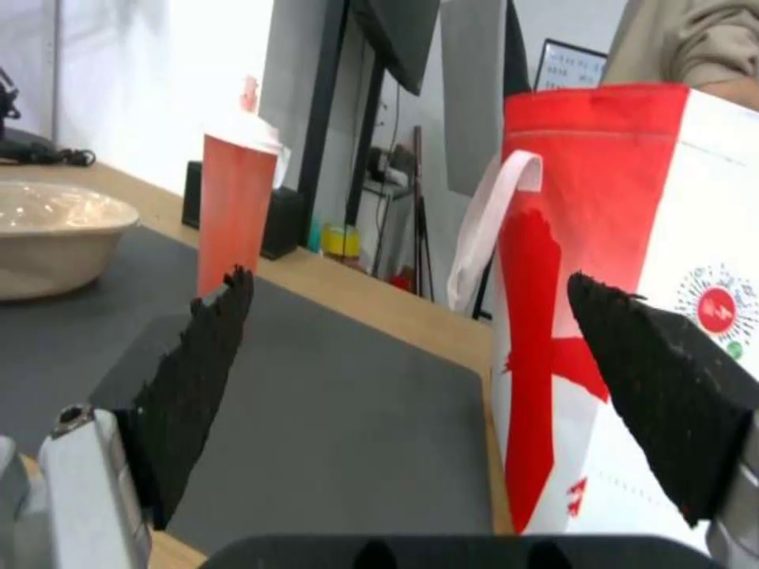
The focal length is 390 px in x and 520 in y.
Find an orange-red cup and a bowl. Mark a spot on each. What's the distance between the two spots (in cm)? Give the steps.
Orange-red cup: pixel (238, 152), depth ≈ 39.2 cm
Bowl: pixel (62, 231), depth ≈ 37.7 cm
Offset across the image ≈ 18.0 cm
Depth offset = 39.2 − 37.7 = 1.5 cm
Straight-line distance = √(offset across the image² + depth offset²) = √(18.0² + 1.5²) = 18.1 cm
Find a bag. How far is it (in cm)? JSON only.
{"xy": [625, 184], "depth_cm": 22.1}
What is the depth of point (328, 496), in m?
0.350
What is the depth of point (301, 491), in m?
0.346
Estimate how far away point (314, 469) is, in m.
0.371
